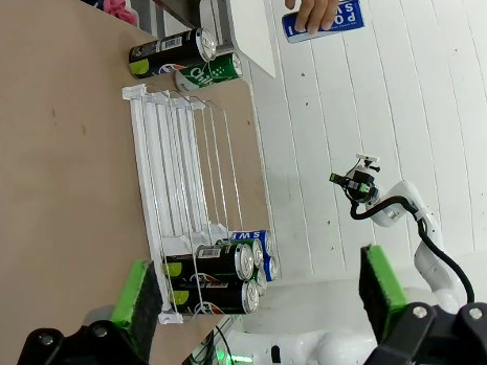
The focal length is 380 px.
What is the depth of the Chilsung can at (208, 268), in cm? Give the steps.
Physical size ≈ 5.5 cm
Edges: (207, 246), (209, 282)
Size in the image = sqrt((209 - 207)^2 + (282 - 246)^2) = 36 px
Distance from the camera = focal length * physical size / size in the image = 380 * 5.5 / 36 = 58.1 cm
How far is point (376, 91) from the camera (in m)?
2.06
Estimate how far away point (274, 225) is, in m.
2.18
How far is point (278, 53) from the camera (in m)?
2.20
